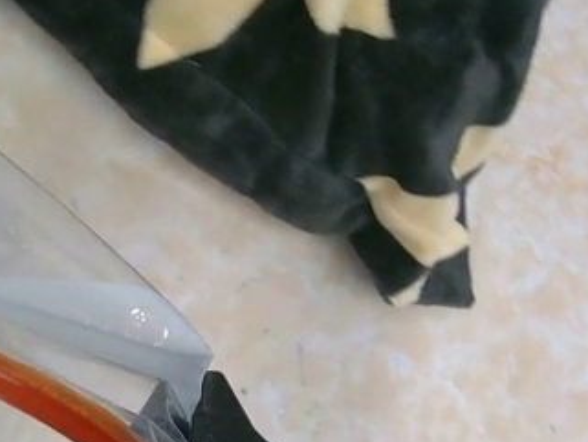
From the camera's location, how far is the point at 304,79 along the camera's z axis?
12.04 inches

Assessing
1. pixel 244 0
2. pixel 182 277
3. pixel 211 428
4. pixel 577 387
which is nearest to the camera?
pixel 211 428

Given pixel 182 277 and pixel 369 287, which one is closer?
pixel 182 277

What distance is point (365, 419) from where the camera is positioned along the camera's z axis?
0.417 meters

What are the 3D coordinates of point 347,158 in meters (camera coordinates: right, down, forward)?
(0.024, -0.028, 0.345)

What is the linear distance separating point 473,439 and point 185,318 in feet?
0.687

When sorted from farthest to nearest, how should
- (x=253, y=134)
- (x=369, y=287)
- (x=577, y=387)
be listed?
(x=577, y=387) > (x=369, y=287) > (x=253, y=134)

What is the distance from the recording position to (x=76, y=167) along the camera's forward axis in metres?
0.351

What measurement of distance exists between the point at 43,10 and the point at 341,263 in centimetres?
21.4

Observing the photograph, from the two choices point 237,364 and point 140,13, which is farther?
point 237,364

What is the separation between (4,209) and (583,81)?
16.91 inches

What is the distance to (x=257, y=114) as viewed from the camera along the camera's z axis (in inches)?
13.01

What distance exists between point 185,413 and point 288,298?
291mm

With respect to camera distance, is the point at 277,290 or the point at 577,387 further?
the point at 577,387

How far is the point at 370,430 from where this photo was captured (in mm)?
418

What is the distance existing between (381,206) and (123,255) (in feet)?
0.435

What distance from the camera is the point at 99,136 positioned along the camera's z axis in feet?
1.180

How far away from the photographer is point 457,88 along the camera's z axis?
32.6 cm

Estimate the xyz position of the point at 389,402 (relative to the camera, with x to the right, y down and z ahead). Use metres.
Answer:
(0.056, 0.108, 0.427)

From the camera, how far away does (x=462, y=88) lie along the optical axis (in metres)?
0.327

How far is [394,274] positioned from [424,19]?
0.447ft

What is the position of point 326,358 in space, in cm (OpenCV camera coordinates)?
(1.8, 7.9, 41.0)

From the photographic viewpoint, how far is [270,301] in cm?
39.6
